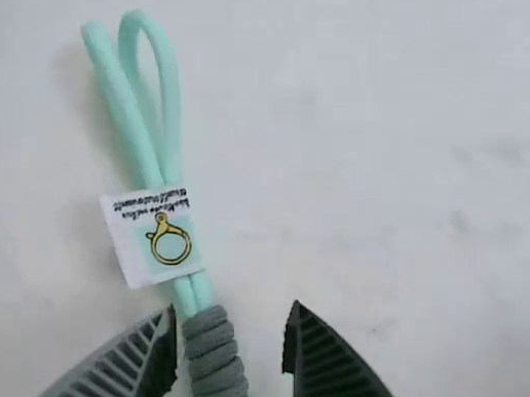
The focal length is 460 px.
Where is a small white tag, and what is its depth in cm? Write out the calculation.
Location: (150, 223)
Edges: (142, 189), (163, 280)
Size in the image = sqrt((163 - 142)^2 + (280 - 189)^2) = 93 px
Physical size: about 2.9 cm
Distance from the camera = focal length * physical size / size in the image = 460 * 2.9 / 93 = 14.3 cm
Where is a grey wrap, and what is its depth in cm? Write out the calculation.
Location: (216, 367)
Edges: (189, 373), (241, 360)
Size in the image = sqrt((241 - 189)^2 + (373 - 360)^2) = 54 px
Physical size: about 1.6 cm
Distance from the camera = focal length * physical size / size in the image = 460 * 1.6 / 54 = 13.6 cm
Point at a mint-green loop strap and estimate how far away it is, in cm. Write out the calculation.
Location: (152, 144)
Edges: (120, 23), (178, 183)
Size in the image = sqrt((178 - 120)^2 + (183 - 23)^2) = 170 px
Physical size: about 5.4 cm
Distance from the camera = focal length * physical size / size in the image = 460 * 5.4 / 170 = 14.6 cm
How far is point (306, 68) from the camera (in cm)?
15.7
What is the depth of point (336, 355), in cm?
10.5
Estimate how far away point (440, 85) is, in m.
0.154
